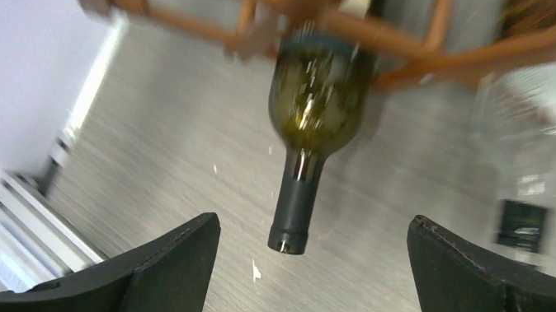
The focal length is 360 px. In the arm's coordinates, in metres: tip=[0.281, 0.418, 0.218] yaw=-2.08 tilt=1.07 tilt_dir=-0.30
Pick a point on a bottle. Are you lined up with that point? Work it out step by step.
Bottle: at (325, 67)
Spot straight below the gripper: (386, 229)
Offset right in the image ~ -0.020 m
Offset up in the image ~ 0.108 m
Image right, in the arm's axes = (cos(yaw), sin(yaw)) = (cos(-2.08), sin(-2.08)) = (-0.487, -0.873)
Image up, in the arm's axes = (-sin(yaw), cos(yaw)) = (0.873, -0.487)
Move = offset right * image right + offset up * image up = -0.020 * (-0.487, -0.873) + 0.108 * (0.873, -0.487) = (0.104, -0.035) m
Goal = tip + move = (0.281, 0.418) + (0.104, -0.035) = (0.385, 0.383) m
Distance to move = sqrt(0.104**2 + (-0.035)**2) = 0.110 m
Lined up (within 0.02 m)? 0.110 >= 0.02, so no
